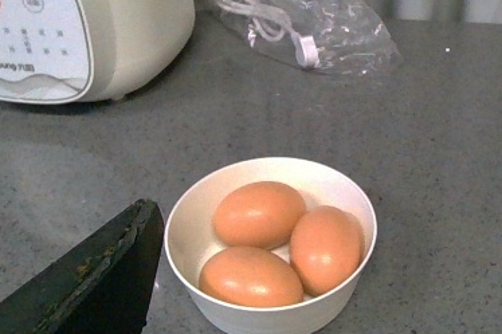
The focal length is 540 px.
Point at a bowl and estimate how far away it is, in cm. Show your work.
Location: (192, 242)
Edge pixels: (178, 200), (353, 288)
Size in pixels = √((353 − 178)² + (288 − 200)²) = 196 px
Physical size ≈ 11.5 cm
Distance from the camera = focal length × physical size ÷ size in pixels = 540 × 11.5 ÷ 196 = 31.7 cm
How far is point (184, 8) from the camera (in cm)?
55.2
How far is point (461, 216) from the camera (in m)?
0.38
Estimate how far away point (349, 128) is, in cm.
47.9
